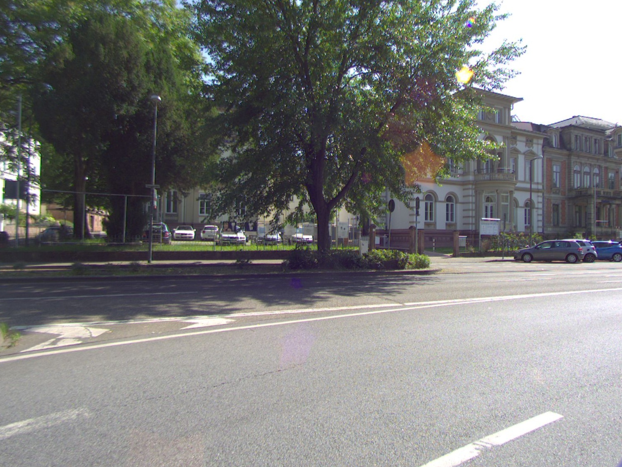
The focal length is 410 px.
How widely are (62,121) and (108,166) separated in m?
2.98

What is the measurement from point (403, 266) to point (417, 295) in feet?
24.3

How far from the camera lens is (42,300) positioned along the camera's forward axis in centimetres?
898

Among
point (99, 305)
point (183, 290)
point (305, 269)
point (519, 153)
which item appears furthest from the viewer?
point (519, 153)

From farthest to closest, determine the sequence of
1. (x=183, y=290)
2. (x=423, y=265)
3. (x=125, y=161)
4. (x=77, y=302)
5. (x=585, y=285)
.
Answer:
1. (x=125, y=161)
2. (x=423, y=265)
3. (x=585, y=285)
4. (x=183, y=290)
5. (x=77, y=302)

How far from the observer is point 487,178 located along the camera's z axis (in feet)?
119

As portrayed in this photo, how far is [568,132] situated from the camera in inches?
1747

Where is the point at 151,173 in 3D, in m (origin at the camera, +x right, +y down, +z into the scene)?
(-8.42, -3.07, 22.14)

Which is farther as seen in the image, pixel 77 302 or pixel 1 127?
pixel 1 127

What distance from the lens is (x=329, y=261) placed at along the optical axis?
52.1 feet

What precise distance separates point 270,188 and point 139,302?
10499mm

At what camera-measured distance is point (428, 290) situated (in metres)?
10.6

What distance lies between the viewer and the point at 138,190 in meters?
23.5

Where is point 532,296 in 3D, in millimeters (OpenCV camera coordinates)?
(5067, 1395, 9217)

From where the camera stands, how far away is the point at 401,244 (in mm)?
36872

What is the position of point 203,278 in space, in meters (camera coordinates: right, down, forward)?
(-3.53, 1.40, 13.67)

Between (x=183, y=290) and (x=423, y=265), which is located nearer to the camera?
(x=183, y=290)

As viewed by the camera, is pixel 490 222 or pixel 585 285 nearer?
pixel 585 285

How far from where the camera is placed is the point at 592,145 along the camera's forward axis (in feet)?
149

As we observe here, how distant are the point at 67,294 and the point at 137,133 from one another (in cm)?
1338

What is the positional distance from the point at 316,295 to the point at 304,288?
1398 millimetres

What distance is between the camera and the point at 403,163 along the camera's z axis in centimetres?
1859

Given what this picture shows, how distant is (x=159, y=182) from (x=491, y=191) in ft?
96.0
